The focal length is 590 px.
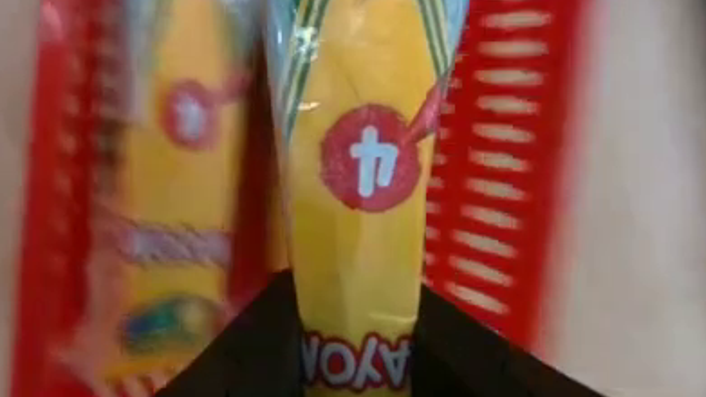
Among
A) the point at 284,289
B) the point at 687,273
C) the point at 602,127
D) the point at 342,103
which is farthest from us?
the point at 687,273

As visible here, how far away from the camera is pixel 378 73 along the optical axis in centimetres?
7.5

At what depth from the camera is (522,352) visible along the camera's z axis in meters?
0.076

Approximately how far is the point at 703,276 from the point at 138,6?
27.3 cm

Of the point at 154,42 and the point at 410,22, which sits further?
the point at 154,42

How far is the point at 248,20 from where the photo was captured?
112 mm

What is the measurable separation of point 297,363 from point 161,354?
0.188 feet

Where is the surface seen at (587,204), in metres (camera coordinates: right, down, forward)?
(0.089, 0.002, 0.237)

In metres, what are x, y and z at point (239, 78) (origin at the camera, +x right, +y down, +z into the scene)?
(-0.023, -0.024, 0.114)

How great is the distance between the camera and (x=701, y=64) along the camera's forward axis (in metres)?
0.261

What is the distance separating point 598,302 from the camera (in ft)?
0.813

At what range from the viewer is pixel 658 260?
264 millimetres

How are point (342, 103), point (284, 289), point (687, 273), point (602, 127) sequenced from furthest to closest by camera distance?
point (687, 273) > point (602, 127) > point (284, 289) > point (342, 103)

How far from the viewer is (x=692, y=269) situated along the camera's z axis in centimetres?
27.8

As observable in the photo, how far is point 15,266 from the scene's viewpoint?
13.3 cm

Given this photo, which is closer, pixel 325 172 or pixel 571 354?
pixel 325 172

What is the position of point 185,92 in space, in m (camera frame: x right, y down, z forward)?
(-0.033, -0.021, 0.112)

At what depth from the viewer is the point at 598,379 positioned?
255 millimetres

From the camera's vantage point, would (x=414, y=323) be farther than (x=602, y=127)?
No

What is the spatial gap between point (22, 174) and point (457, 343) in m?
0.110

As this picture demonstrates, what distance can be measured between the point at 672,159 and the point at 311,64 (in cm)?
23.1

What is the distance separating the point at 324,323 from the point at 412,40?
1.51 inches
